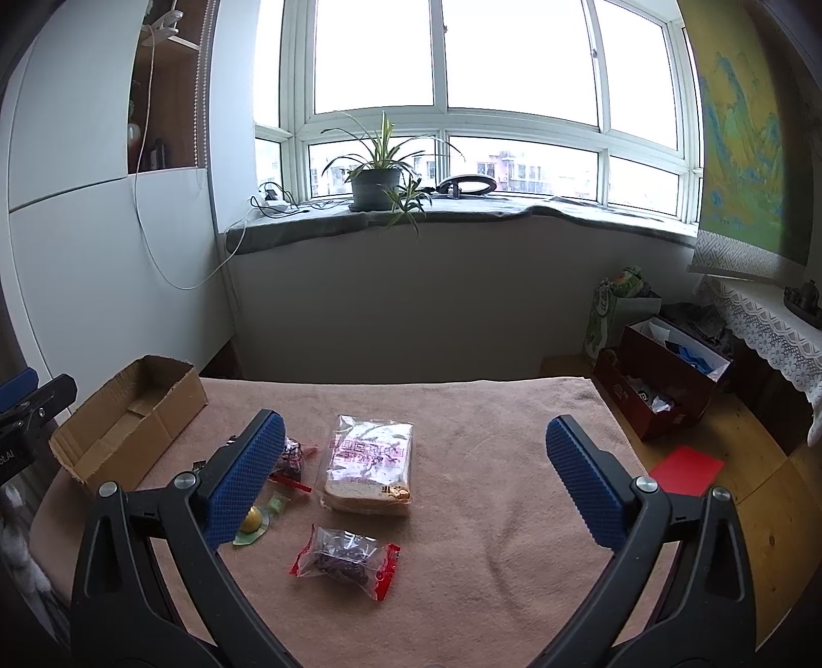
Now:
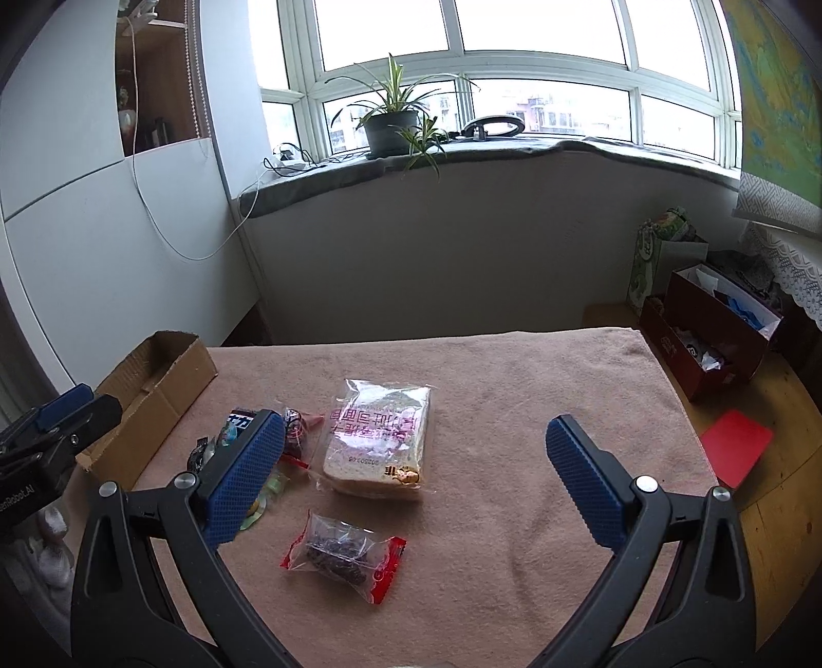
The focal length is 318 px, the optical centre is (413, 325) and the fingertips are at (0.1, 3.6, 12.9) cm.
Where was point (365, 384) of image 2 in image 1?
[355, 420]
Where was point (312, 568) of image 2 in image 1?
[321, 573]
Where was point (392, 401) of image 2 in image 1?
[382, 434]
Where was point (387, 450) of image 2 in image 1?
[382, 473]
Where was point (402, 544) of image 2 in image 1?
[397, 550]
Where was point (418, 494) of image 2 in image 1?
[408, 509]
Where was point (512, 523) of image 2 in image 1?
[486, 532]
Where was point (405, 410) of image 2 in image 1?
[393, 442]
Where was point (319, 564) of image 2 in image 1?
[328, 569]
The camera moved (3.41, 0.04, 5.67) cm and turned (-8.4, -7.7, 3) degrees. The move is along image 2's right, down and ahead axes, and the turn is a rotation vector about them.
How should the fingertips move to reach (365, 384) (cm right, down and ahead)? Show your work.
In image 1: (355, 420)
Lens distortion: small
Without the rotation = (355, 420) rotated by (8.4, 7.7, -3) degrees = (403, 372)
Parallax in x = 403 − 365 = 38 px
Pixels from centre = 403 − 413 = -10 px
Depth = (focal length × move right − pixels from centre × move ahead) / parallax = (318 × 3.41 − (-10) × 5.67) / 38 = (1084.38 − (-56.7)) / 38 = 1141.08 / 38 = 30.0 cm
Right of the camera ≈ -4.6 cm
Down from the camera ≈ 5.7 cm
From the fingertips = (right, down, depth) − fingertips = (-4.6, 5.7, 30.0) − (0.1, 3.6, 12.9) = (-4.7, 2.1, 17.1) cm
Between the fingers? no
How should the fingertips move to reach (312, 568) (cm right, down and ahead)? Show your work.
In image 1: (321, 573)
Lens distortion: too large to triangulate
Estimated depth ≈ 16.2 cm
Right of the camera ≈ -6.9 cm
Down from the camera ≈ 16.8 cm
From the fingertips = (right, down, depth) − fingertips = (-6.9, 16.8, 16.2) − (0.1, 3.6, 12.9) = (-7.0, 13.2, 3.3) cm
Between the fingers? no
